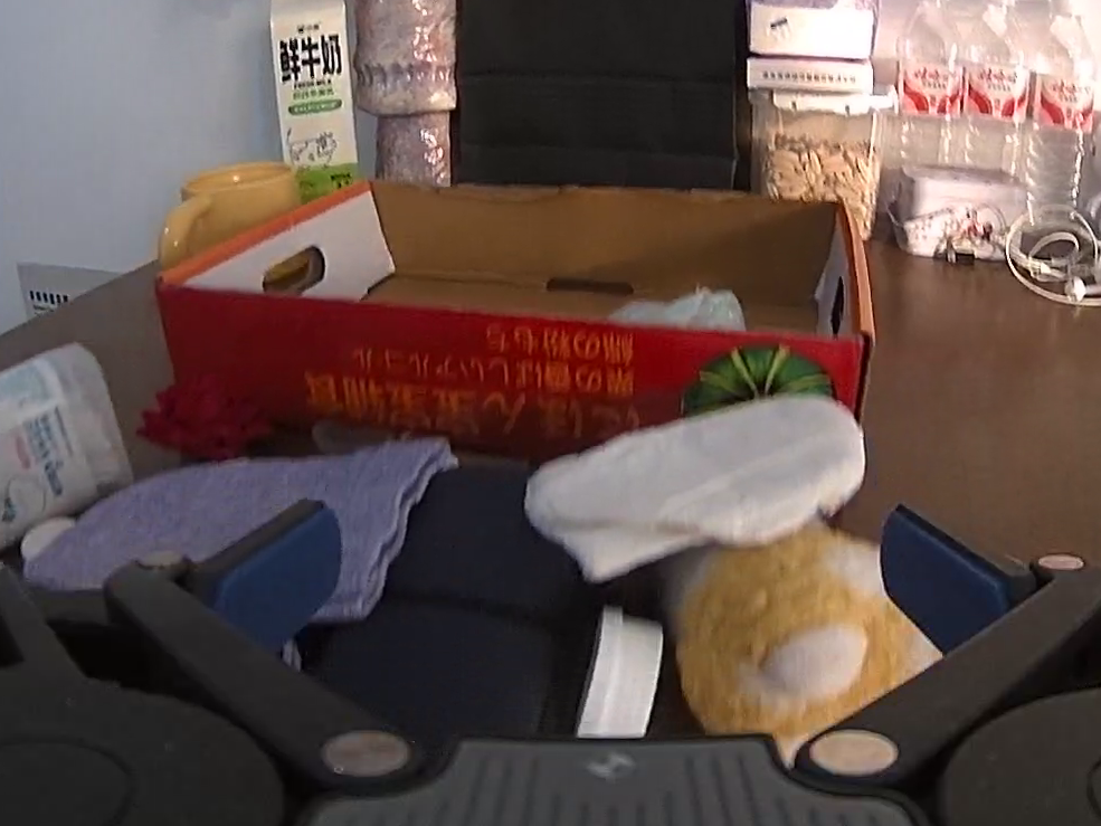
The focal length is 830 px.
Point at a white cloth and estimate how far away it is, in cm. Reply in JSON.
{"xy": [744, 473], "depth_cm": 22.7}
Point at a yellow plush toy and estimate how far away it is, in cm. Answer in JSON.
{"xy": [788, 634], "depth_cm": 17.7}
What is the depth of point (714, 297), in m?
0.355
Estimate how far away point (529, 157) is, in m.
0.733
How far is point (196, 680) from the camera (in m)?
0.063
